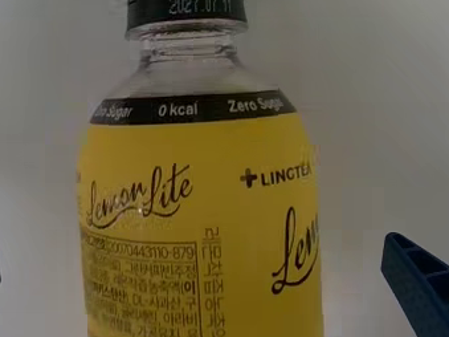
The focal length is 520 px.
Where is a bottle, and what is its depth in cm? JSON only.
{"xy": [199, 218], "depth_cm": 11.0}
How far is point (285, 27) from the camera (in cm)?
16.9
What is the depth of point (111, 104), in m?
0.125
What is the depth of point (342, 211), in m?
0.171
